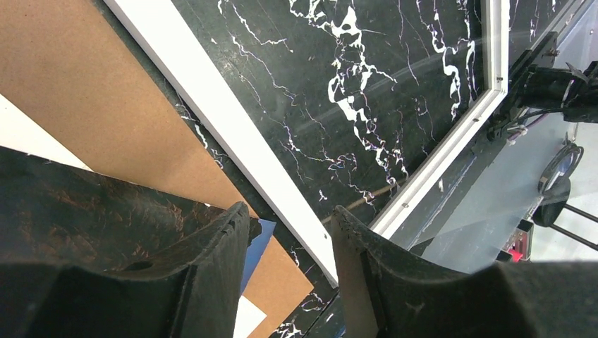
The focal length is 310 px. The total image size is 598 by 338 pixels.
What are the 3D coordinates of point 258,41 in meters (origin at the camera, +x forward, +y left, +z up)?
(0.202, 0.023, 0.086)

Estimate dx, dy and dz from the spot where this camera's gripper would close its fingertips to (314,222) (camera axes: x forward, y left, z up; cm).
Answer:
(11.1, -2.0, -2.6)

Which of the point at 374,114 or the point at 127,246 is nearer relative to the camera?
the point at 127,246

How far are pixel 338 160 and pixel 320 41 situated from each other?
0.107 m

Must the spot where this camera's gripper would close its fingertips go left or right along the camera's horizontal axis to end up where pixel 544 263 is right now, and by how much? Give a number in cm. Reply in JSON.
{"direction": "right", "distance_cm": 3.0}

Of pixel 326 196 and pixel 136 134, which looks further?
pixel 326 196

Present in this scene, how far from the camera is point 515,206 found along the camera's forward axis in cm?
71.5

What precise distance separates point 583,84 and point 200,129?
1.705 feet

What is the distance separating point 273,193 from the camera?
22.1cm

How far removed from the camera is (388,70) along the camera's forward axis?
0.288 meters

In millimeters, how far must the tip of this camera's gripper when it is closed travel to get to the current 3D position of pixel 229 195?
88

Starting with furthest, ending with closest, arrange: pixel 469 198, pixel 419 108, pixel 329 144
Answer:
pixel 469 198, pixel 419 108, pixel 329 144

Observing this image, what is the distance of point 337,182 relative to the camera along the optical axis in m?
0.296

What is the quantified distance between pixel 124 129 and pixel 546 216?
250.0 cm

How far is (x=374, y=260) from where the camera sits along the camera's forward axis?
7.9cm

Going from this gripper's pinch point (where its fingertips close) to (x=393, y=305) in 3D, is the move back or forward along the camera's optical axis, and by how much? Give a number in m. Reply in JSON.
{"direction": "back", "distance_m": 0.092}

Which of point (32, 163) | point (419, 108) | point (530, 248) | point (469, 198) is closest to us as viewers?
point (32, 163)

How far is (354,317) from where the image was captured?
3.67 inches

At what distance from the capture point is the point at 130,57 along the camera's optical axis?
0.523 feet

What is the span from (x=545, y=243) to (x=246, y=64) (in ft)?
8.735

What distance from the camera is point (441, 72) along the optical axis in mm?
341

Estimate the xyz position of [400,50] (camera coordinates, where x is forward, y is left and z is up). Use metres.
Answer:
(0.289, -0.102, 0.116)

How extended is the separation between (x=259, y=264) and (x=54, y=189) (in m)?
0.160

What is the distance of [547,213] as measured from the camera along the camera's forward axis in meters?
1.942

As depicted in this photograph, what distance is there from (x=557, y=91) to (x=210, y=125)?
1.668 feet

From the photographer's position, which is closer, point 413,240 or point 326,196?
point 326,196

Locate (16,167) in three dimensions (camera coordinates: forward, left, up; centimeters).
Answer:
(14.5, 13.4, 0.2)
